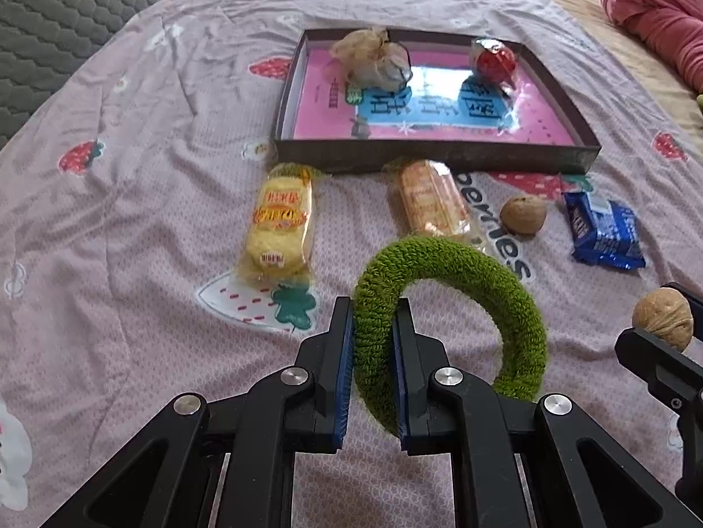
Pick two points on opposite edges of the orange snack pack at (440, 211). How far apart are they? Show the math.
True size ≈ 4.3 cm
Endpoints: (408, 226), (464, 200)
Size in the image = sqrt((464 - 408)^2 + (226 - 200)^2) = 62 px
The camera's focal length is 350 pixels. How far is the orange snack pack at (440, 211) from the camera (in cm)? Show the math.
Depth = focal length * true size / size in the image = 350 * 4.3 / 62 = 24.3 cm
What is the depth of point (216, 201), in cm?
25.4
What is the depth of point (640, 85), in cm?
45.1
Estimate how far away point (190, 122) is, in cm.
31.6
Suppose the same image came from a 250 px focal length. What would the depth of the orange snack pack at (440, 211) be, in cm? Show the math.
Depth = focal length * true size / size in the image = 250 * 4.3 / 62 = 17.3 cm
